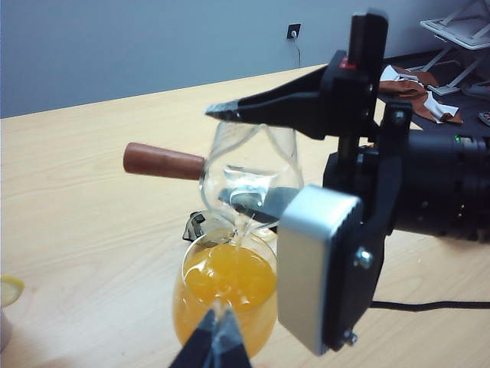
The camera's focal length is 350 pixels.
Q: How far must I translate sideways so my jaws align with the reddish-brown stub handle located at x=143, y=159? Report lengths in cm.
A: left: 5.5 centimetres
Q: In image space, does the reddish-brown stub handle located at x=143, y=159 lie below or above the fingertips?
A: above
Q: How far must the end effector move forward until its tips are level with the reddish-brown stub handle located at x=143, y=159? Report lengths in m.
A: 0.119 metres
